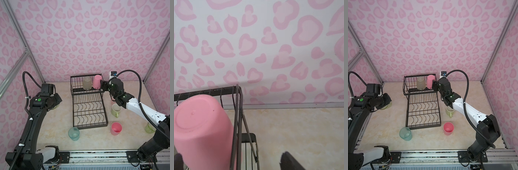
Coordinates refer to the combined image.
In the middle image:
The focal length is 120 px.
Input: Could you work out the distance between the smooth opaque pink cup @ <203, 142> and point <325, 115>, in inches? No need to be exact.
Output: Just about 17 in.
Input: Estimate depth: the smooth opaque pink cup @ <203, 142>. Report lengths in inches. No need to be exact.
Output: Its depth is about 4 in.
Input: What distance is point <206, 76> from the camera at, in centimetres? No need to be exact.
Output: That's 46 cm.
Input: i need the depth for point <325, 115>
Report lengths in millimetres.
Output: Somewhere near 462 mm.
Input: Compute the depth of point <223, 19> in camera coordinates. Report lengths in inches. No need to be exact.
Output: 13 in, roughly.
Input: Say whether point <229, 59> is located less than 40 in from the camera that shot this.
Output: yes
